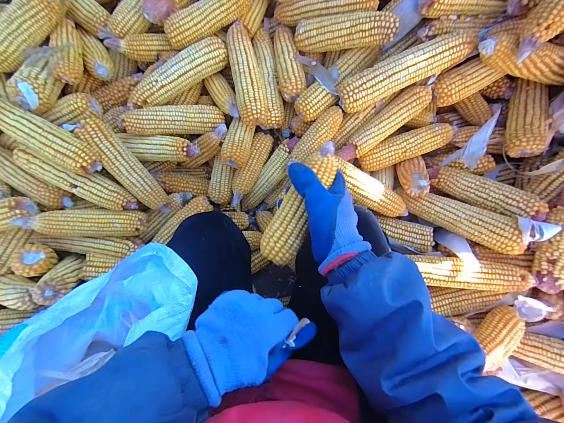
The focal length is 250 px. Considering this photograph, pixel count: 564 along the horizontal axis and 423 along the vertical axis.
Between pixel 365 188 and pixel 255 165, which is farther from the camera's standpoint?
pixel 255 165

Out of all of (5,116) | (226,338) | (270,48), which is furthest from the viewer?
(270,48)

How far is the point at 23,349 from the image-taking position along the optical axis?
345 millimetres

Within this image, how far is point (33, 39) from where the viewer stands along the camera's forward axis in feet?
1.41

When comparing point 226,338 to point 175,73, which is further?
point 175,73

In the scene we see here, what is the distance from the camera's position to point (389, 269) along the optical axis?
260 mm

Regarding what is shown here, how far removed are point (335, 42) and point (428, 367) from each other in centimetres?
51.4

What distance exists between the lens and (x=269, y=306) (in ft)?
0.96

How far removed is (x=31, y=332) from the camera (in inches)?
13.94

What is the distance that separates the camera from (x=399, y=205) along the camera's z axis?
1.602 feet

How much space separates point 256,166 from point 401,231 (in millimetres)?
324

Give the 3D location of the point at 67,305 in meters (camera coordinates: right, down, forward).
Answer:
(-0.331, 0.146, 0.386)

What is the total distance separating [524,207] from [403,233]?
18.4cm

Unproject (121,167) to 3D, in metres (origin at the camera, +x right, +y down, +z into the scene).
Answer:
(-0.296, -0.081, 0.461)

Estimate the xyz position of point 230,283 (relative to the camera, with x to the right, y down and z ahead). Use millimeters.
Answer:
(-91, 126, 437)

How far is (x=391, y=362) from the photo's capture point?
0.23 m

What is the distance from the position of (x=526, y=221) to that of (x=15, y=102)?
0.85 m

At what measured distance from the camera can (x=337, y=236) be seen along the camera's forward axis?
0.955ft

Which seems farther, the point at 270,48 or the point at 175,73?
the point at 270,48

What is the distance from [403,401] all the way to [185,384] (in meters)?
0.20

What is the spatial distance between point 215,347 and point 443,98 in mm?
545

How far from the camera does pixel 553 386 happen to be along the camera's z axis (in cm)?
39.7

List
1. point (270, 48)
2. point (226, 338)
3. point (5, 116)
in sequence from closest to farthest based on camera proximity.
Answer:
point (226, 338), point (5, 116), point (270, 48)
